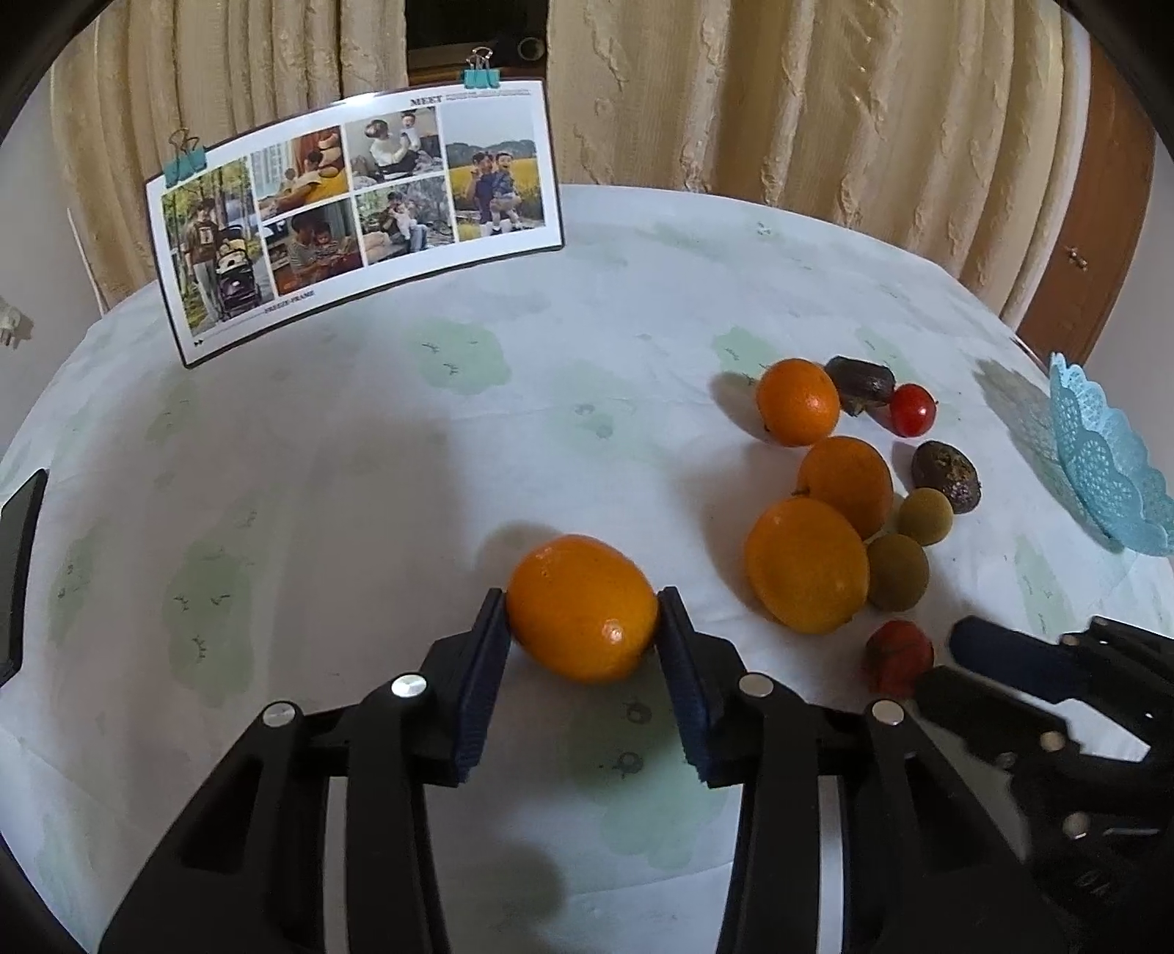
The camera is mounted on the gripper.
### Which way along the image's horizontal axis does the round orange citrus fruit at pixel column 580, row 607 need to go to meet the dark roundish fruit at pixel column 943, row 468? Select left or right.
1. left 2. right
2

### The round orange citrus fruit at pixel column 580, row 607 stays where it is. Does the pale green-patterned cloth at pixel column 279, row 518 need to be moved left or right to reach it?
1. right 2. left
1

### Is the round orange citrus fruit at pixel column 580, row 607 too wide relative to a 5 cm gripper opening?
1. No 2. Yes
1

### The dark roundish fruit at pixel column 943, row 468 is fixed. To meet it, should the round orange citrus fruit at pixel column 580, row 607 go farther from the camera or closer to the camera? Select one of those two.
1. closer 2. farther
2

